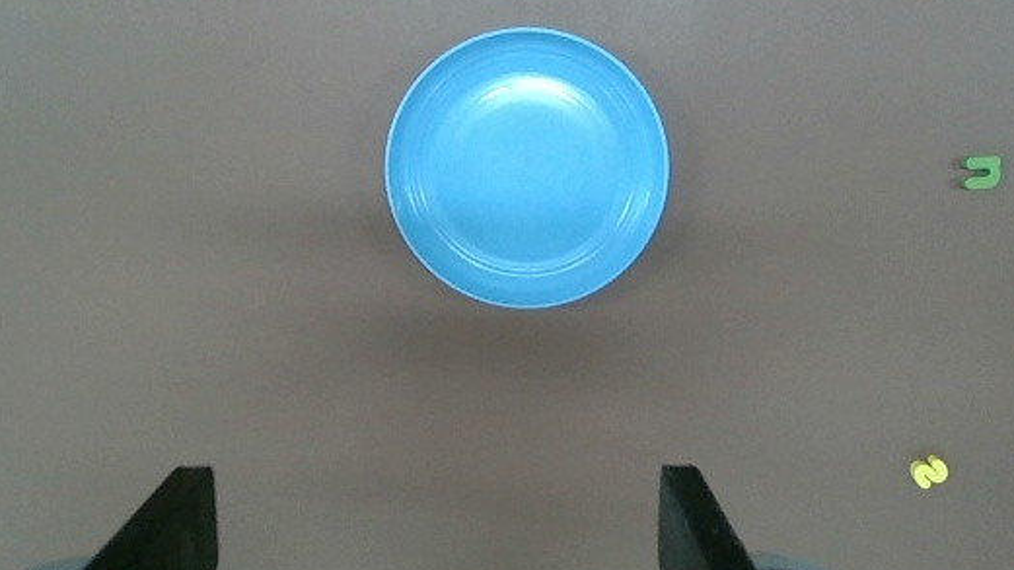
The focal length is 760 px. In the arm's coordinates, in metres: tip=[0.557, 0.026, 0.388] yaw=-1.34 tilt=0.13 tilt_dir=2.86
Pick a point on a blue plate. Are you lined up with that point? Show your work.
Blue plate: pixel (528, 168)
Spot straight below the gripper: (505, 177)
Offset right in the picture ≈ 0.017 m
Offset up in the picture ≈ 0.006 m
Picture right, in the arm's axes = (cos(yaw), sin(yaw)) = (cos(-1.34), sin(-1.34)) = (0.229, -0.973)
Picture up, in the arm's axes = (-sin(yaw), cos(yaw)) = (0.973, 0.229)
Move = offset right × picture right + offset up × picture up = 0.017 × (0.229, -0.973) + 0.006 × (0.973, 0.229) = (0.010, -0.015) m
New position = tip + move = (0.557, 0.026) + (0.010, -0.015) = (0.567, 0.011) m
Distance to move = √(0.010² + (-0.015)²) = 0.018 m
Lined up (within 0.02 m)? 0.018 < 0.02, so yes
